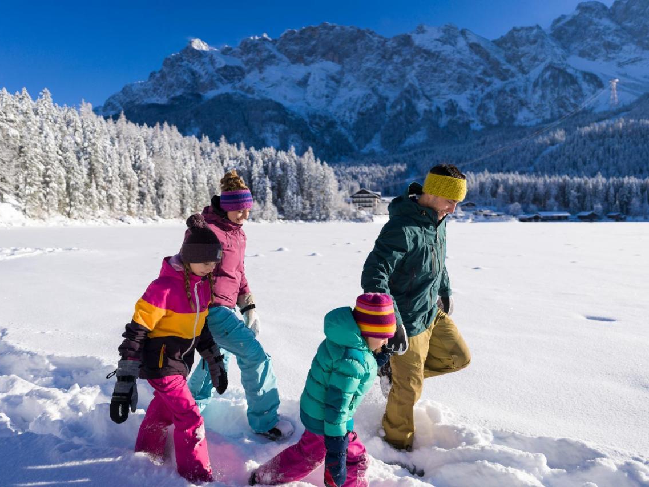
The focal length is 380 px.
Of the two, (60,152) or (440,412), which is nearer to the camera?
(440,412)

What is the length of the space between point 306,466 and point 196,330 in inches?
41.7

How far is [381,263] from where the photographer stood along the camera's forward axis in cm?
246

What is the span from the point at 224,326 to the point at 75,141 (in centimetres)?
4934

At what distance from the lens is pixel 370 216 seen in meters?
58.6

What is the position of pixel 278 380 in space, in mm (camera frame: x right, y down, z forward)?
(-422, 1255, 3529)

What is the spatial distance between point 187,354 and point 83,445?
0.81 metres

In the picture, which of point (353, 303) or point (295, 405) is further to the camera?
point (353, 303)

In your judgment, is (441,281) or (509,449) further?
(441,281)

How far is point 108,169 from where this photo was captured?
43162 millimetres

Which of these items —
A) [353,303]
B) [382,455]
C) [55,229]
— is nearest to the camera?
[382,455]

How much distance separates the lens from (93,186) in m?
40.7

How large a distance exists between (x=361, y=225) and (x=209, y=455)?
3883 centimetres

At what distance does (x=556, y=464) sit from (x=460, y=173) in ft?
6.40

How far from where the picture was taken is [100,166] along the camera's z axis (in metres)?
42.3

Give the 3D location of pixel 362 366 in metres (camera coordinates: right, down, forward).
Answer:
(0.20, 0.65, 2.04)

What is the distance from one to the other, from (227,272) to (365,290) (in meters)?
1.15

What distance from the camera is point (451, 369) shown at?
2.94m

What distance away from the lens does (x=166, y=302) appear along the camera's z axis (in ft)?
7.60

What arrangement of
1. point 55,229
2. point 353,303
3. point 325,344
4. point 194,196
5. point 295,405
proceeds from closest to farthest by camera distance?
point 325,344 → point 295,405 → point 353,303 → point 55,229 → point 194,196

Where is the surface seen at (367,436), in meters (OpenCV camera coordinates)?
(0.31, 1.39, 2.78)

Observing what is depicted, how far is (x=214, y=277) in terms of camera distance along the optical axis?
9.59ft

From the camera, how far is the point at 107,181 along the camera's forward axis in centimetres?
4320
